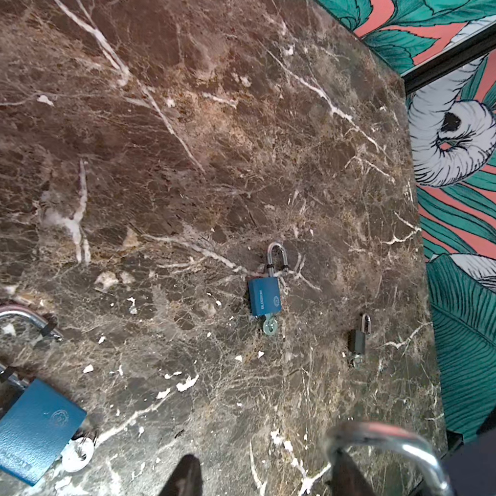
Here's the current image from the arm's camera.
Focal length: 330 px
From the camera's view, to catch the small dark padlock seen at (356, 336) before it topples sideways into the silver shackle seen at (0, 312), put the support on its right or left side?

Left.

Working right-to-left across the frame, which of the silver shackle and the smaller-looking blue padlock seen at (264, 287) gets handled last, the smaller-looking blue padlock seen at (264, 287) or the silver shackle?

The silver shackle.

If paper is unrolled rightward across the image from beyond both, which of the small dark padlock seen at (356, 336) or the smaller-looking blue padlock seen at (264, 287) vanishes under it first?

The smaller-looking blue padlock.

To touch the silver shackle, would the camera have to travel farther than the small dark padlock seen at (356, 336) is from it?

No.

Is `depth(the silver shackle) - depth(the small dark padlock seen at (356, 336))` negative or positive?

Negative.

